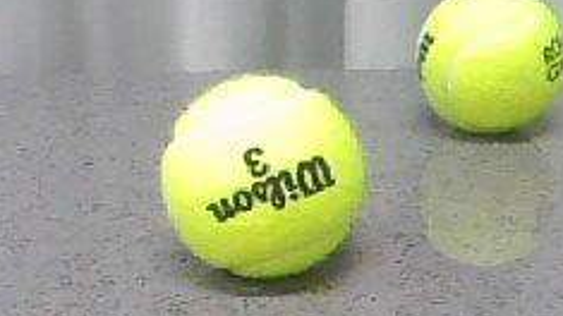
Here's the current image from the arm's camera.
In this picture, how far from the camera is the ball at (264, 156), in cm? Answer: 36.0 cm
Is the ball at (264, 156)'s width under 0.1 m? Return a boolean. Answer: true
